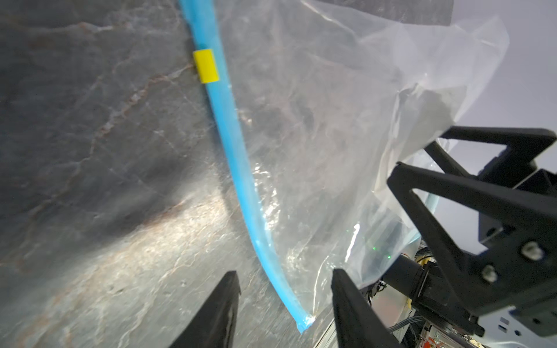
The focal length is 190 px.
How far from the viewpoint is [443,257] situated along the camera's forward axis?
11.1 centimetres

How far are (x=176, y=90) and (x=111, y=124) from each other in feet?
0.104

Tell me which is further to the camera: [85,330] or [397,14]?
[397,14]

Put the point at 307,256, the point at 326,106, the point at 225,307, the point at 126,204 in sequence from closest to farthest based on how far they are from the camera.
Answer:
1. the point at 225,307
2. the point at 126,204
3. the point at 326,106
4. the point at 307,256

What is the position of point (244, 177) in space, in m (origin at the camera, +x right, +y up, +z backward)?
(-0.026, -0.004, -0.137)

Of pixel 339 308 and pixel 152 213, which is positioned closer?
pixel 339 308

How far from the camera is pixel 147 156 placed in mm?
97

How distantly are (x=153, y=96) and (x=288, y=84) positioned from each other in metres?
0.088

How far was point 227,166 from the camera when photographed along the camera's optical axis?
5.00 inches

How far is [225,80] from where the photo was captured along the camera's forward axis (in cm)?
11.3

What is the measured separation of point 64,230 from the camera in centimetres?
8.4

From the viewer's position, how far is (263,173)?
5.82 inches

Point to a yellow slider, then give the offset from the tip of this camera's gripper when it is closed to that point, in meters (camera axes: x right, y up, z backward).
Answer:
(205, 66), offset (-0.039, 0.101, -0.007)

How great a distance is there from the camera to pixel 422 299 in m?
0.325

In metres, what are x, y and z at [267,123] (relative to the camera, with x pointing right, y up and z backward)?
(-0.011, 0.032, -0.140)

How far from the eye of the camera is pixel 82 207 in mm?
86

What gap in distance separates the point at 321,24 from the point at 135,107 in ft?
0.460

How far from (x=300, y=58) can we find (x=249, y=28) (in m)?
0.045
